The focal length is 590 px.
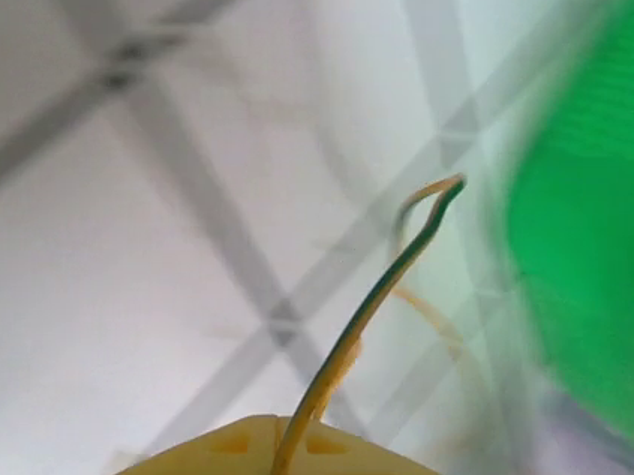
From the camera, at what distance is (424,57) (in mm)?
196

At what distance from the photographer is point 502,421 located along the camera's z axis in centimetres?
36.5

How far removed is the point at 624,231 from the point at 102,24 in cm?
18.8

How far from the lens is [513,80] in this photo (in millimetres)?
239

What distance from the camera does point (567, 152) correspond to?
0.816 ft

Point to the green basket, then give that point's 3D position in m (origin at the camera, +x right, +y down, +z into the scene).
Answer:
(630, 227), at (0.110, -0.004, 0.218)

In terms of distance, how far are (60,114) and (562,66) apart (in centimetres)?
22.1

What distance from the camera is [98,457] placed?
6.12 inches

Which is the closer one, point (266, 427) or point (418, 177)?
point (266, 427)

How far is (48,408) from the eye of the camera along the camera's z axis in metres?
0.140

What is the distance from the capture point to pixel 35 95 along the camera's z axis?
11.3 cm

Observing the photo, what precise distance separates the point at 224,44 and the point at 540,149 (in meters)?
0.166

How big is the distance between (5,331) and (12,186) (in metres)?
0.033

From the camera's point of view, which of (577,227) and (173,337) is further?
(577,227)

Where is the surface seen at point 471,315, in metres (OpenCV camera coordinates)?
(0.072, 0.036, 0.284)

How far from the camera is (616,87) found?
0.834ft

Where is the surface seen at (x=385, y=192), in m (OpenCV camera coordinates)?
(0.023, -0.015, 0.205)

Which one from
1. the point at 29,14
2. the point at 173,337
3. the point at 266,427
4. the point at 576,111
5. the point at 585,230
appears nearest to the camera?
the point at 266,427
